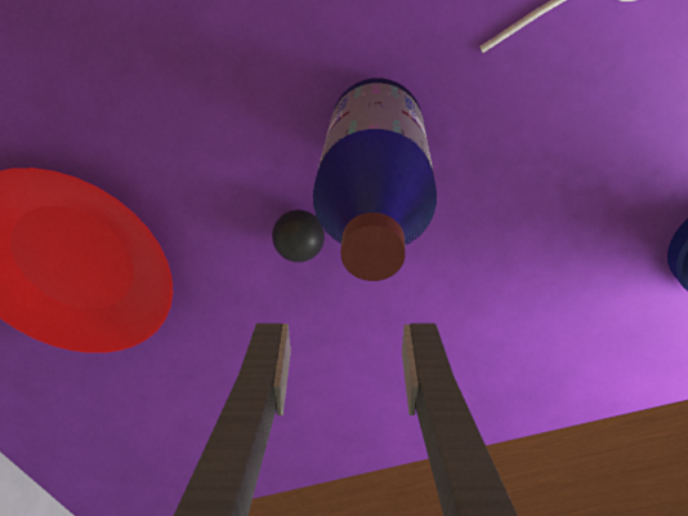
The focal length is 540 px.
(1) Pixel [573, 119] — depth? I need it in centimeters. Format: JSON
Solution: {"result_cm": 39.2}
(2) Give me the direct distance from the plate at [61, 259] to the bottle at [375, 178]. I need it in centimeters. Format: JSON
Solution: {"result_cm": 34.9}
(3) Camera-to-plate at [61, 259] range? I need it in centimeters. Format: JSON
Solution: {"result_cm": 48.3}
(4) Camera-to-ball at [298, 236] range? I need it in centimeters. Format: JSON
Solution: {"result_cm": 41.3}
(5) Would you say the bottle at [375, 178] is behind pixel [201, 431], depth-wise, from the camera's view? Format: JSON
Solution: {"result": false}
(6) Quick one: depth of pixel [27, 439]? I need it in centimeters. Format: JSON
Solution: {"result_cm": 62.9}
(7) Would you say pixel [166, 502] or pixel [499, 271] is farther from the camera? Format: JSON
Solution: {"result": "pixel [166, 502]"}
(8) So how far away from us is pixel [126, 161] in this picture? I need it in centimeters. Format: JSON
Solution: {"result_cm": 43.3}
